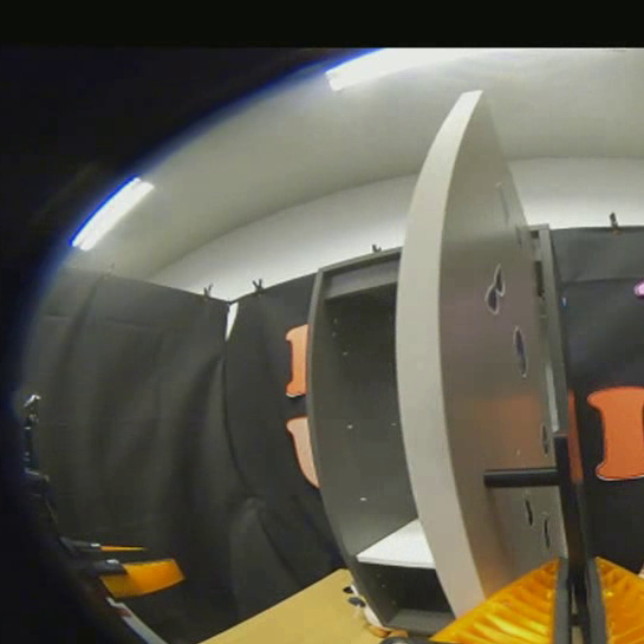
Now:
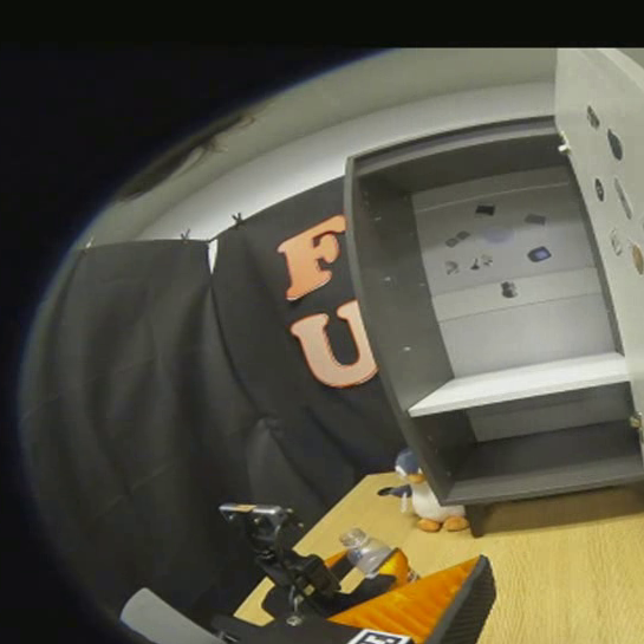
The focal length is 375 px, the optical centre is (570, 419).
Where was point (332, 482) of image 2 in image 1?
[309, 567]
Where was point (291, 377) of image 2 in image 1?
[283, 468]
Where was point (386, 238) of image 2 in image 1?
[351, 372]
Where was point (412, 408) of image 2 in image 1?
[359, 553]
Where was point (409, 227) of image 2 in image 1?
[386, 357]
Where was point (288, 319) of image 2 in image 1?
[286, 414]
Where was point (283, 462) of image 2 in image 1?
[264, 540]
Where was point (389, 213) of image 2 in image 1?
[360, 346]
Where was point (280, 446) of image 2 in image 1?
[263, 525]
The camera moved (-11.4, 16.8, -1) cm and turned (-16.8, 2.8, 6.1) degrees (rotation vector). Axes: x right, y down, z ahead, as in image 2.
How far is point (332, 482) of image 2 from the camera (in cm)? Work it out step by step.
Match in image 1: (309, 567)
Lens distortion: too large to triangulate
Depth ≈ 122.9 cm
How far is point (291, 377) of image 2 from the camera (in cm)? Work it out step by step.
Match in image 1: (283, 468)
Lens distortion: too large to triangulate
Depth ≈ 108.5 cm
